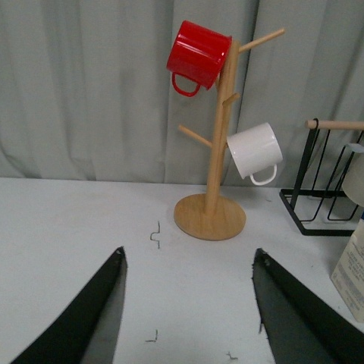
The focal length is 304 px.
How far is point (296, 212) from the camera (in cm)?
55.6
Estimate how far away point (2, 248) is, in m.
0.470
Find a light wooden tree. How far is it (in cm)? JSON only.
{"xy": [213, 163], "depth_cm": 47.3}
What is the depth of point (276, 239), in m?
0.497
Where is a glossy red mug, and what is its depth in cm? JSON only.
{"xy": [198, 54], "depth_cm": 37.1}
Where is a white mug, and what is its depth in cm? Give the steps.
Position in the image: (255, 152)
Edge pixels: (235, 165), (280, 148)
Size in pixels = √((280 − 235)² + (165 − 148)²) = 48 px
Real size ≈ 6.7 cm
Distance from the camera = focal length × real size / size in pixels = 304 × 6.7 / 48 = 42.4 cm
